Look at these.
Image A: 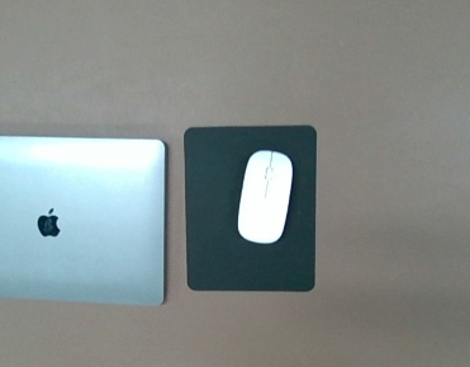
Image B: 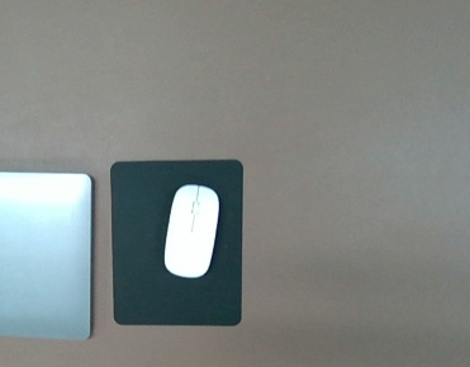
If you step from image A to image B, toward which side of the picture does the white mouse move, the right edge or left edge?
left edge
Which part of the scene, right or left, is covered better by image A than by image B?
left
